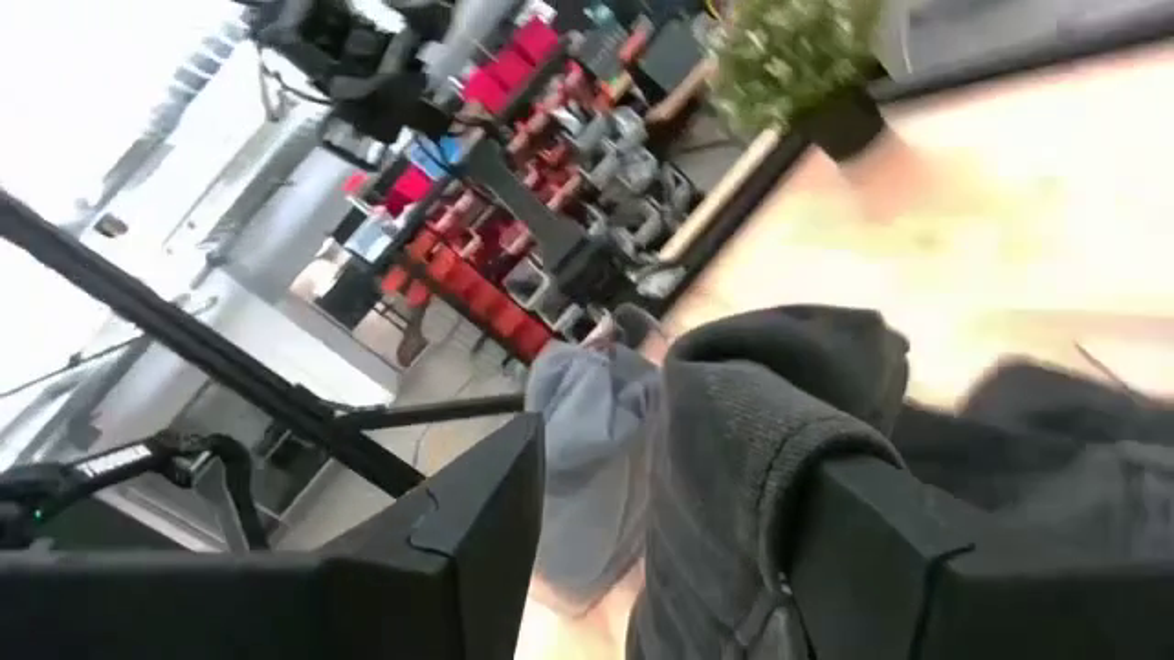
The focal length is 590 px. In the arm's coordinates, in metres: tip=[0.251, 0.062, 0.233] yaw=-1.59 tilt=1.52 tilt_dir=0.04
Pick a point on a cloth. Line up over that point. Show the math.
Cloth: at (771, 440)
Spot straight below the gripper: below the image
Offset right in the image ≈ 0.017 m
Offset up in the image ≈ -0.013 m (as if seen from straight overhead; perspective puts the point's pixel above the landing spot)
Image right, in the arm's axes = (cos(yaw), sin(yaw)) = (cos(-1.59), sin(-1.59)) = (-0.019, -1.000)
Image up, in the arm's axes = (-sin(yaw), cos(yaw)) = (1.000, -0.019)
Move = offset right × image right + offset up × image up = 0.017 × (-0.019, -1.000) + (-0.013) × (1.000, -0.019) = (-0.013, -0.017) m
Target = tip + move = (0.251, 0.062) + (-0.013, -0.017) = (0.238, 0.045) m
Length of the move = √((-0.013)² + (-0.017)²) = 0.021 m
Lined up before the move (within 0.02 m)? 0.021 ≥ 0.02, so no
